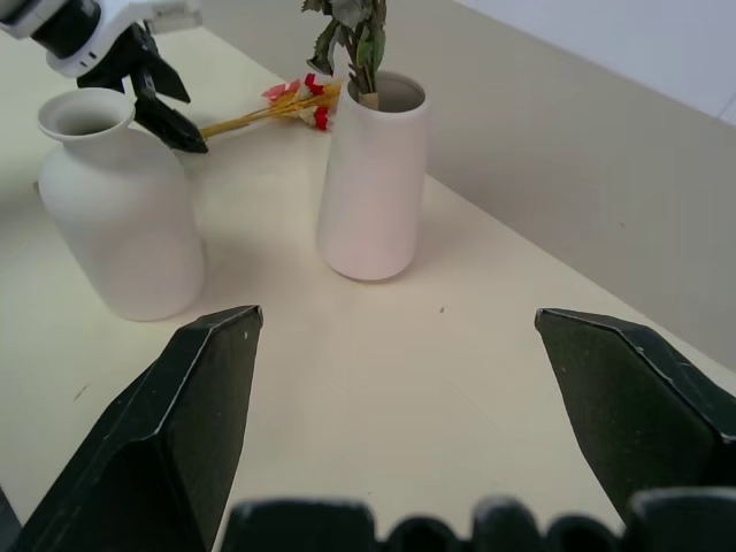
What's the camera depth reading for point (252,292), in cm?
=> 34.0
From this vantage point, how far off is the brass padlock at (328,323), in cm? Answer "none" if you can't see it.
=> none
